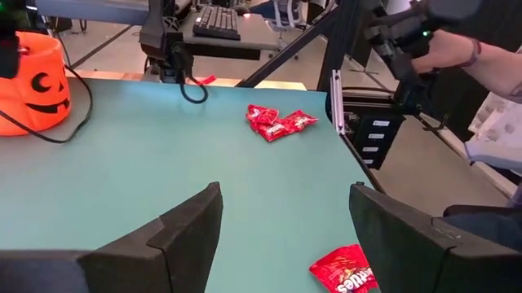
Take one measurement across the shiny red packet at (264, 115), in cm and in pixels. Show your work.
Physical span ~ 6.2 cm
Endpoints: (247, 112), (275, 118)
Span in pixels = sqrt((275 - 247)**2 + (118 - 112)**2) = 29 px
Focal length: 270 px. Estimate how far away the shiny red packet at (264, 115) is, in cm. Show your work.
Depth = focal length * physical span / span in pixels = 270 * 6.2 / 29 = 57.7 cm
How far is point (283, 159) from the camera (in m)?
0.474
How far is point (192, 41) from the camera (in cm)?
85.6
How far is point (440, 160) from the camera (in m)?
2.119
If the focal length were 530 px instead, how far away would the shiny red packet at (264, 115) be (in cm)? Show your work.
Depth = focal length * physical span / span in pixels = 530 * 6.2 / 29 = 113.3 cm
